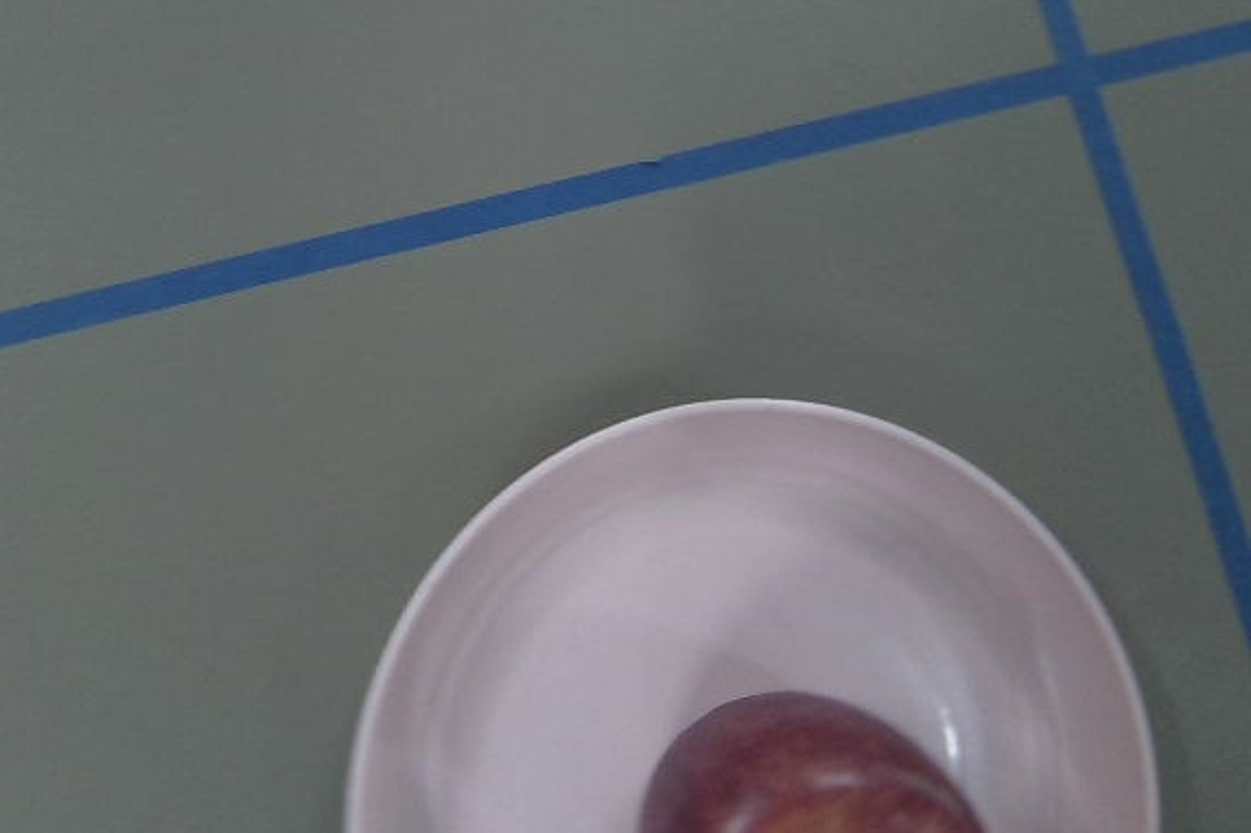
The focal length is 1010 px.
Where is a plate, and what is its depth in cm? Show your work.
Location: (714, 552)
Opposite edges: (394, 631), (1114, 631)
Apparent size = 1114 - 394 = 720 px
Real size ≈ 18.8 cm
Depth = focal length · real size / apparent size = 1010 · 18.8 / 720 = 26.4 cm
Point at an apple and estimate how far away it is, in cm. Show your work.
Location: (781, 777)
Opposite edges: (652, 777), (945, 777)
Apparent size = 945 - 652 = 293 px
Real size ≈ 6.7 cm
Depth = focal length · real size / apparent size = 1010 · 6.7 / 293 = 23.1 cm
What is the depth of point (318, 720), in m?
0.280
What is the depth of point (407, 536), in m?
0.288
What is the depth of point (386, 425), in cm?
29.2
